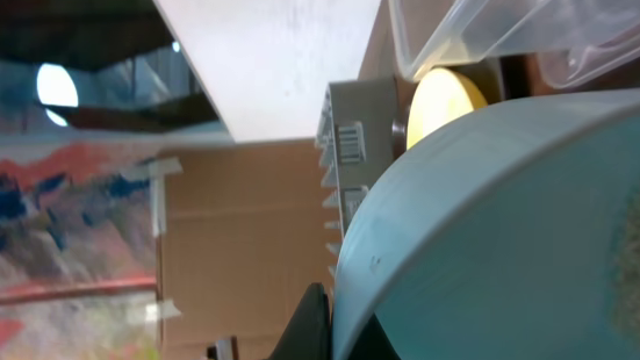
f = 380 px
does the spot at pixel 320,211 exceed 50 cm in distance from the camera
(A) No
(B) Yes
(B) Yes
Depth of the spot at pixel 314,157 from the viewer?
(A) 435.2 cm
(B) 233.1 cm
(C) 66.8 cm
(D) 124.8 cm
(D) 124.8 cm
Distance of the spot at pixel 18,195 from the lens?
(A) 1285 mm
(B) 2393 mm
(A) 1285 mm
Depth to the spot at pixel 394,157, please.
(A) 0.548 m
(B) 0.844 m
(A) 0.548 m
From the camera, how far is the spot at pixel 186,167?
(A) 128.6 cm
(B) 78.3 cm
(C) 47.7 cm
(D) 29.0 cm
(A) 128.6 cm
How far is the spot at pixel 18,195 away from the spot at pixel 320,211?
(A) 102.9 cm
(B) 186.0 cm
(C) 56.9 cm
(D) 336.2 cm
(A) 102.9 cm
